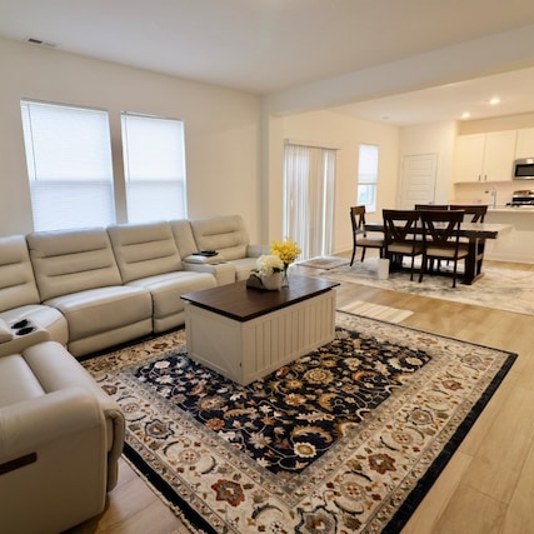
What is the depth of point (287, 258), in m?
2.85
